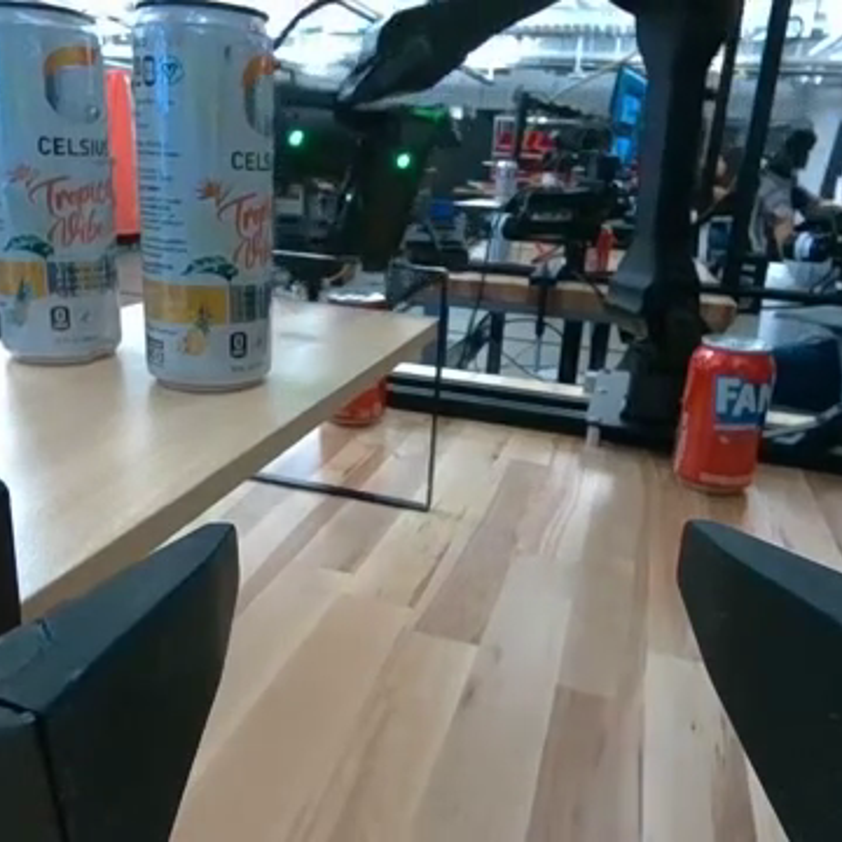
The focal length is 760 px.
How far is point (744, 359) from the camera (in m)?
0.606
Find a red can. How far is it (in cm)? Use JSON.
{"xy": [733, 373], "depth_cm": 60.8}
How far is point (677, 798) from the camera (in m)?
0.320
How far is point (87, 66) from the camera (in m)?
0.324
